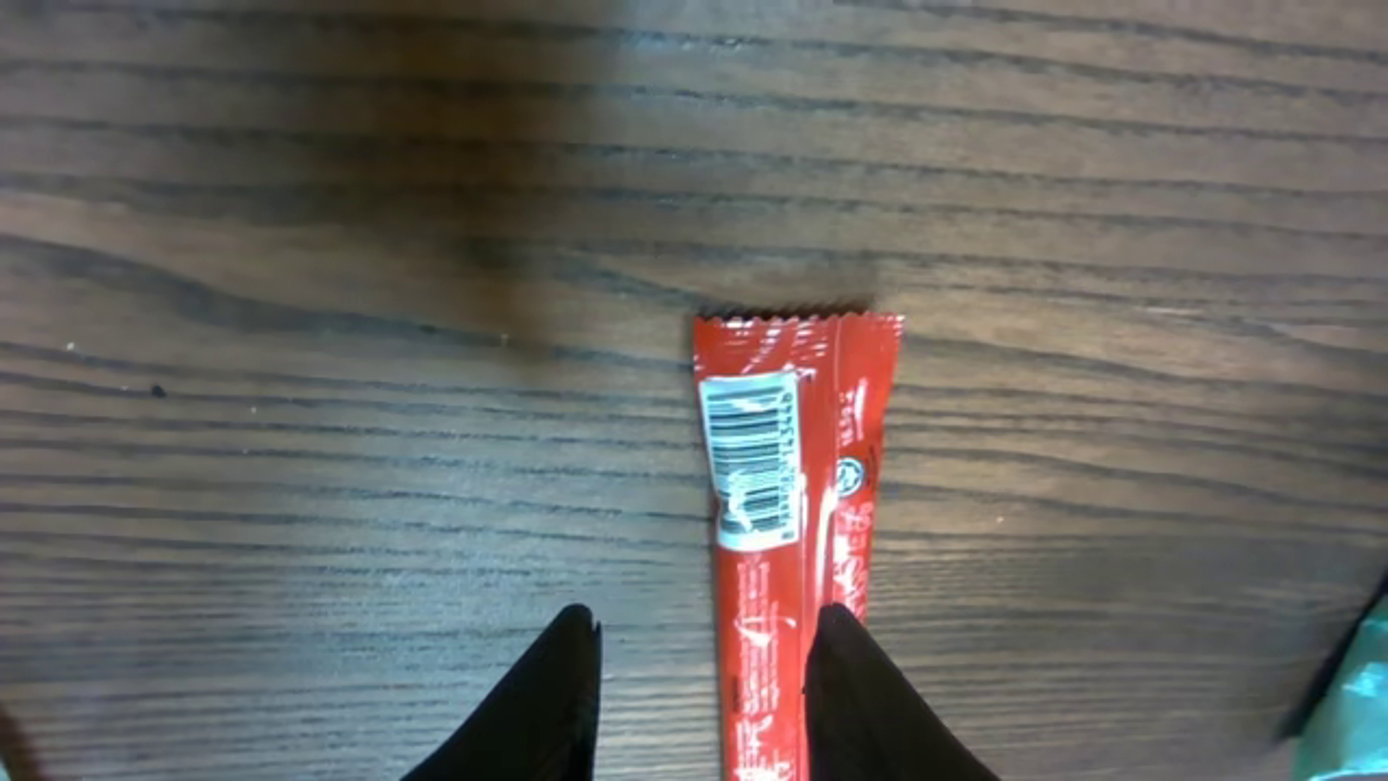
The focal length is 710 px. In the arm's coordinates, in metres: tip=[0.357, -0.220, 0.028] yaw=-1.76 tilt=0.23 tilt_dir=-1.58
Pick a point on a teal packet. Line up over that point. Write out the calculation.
Teal packet: pixel (1356, 725)
Going straight down, the gripper lands at: (647, 501)
Error right in the picture ≈ 0.195 m
Error up in the picture ≈ -0.091 m
Picture right, in the arm's axes = (cos(yaw), sin(yaw)) = (cos(-1.76), sin(-1.76)) = (-0.188, -0.982)
Picture up, in the arm's axes = (-sin(yaw), cos(yaw)) = (0.982, -0.188)
Move = error right × picture right + error up × picture up = 0.195 × (-0.188, -0.982) + (-0.091) × (0.982, -0.188) = (-0.126, -0.174) m
Target = tip + move = (0.357, -0.220) + (-0.126, -0.174) = (0.231, -0.394) m
Length of the move = √((-0.126)² + (-0.174)²) = 0.215 m
Lined up before the move (within 0.02 m)? 0.215 ≥ 0.02, so no
